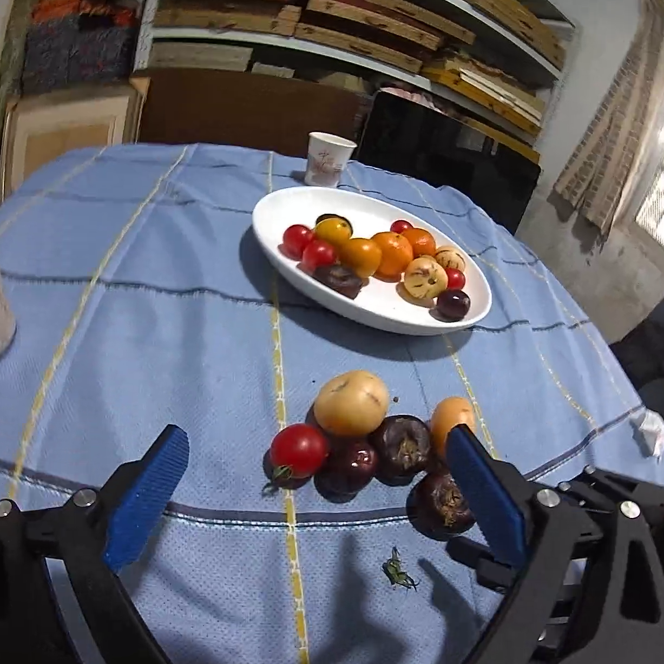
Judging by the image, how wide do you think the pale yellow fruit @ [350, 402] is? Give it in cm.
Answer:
4.2
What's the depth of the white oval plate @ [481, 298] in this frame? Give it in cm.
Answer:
30.7
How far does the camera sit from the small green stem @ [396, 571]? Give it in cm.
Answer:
14.0
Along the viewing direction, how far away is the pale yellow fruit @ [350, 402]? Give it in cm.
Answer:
17.3
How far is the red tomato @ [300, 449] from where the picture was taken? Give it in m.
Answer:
0.157
